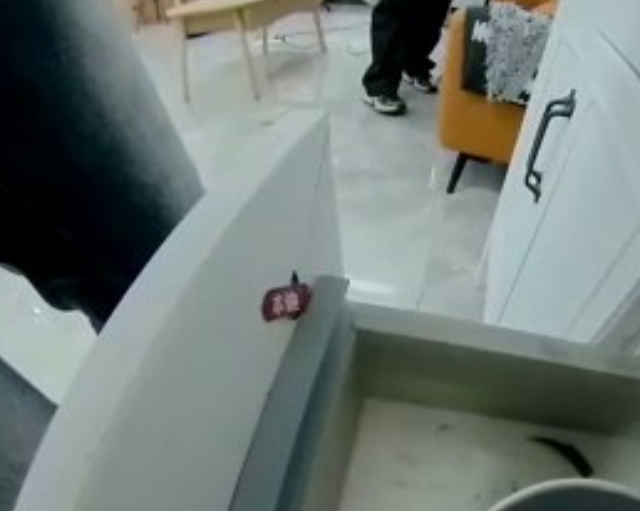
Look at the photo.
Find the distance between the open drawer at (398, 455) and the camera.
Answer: ~16.3 centimetres.
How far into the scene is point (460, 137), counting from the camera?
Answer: ~110.5 centimetres.
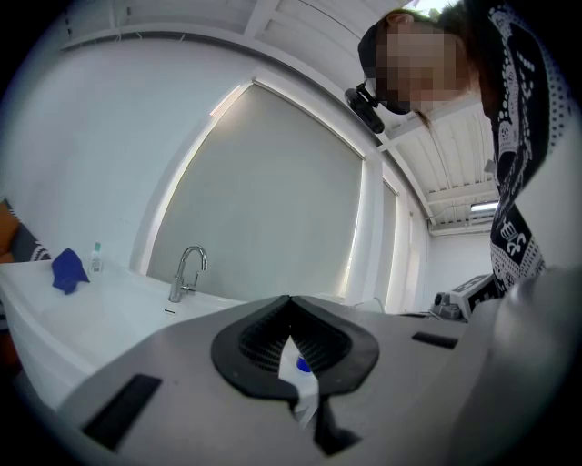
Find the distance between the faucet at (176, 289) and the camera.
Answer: ~43.8 centimetres.
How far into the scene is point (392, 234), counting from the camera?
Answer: ~184.3 centimetres.
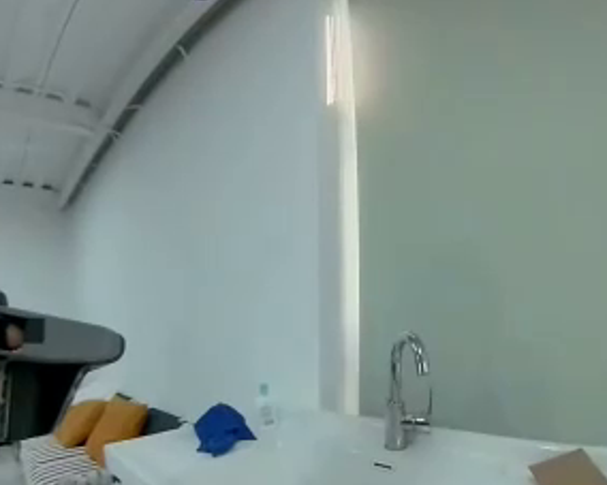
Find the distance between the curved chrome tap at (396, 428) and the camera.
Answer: ~57.8 centimetres.
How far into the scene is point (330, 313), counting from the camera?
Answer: ~91.3 centimetres.
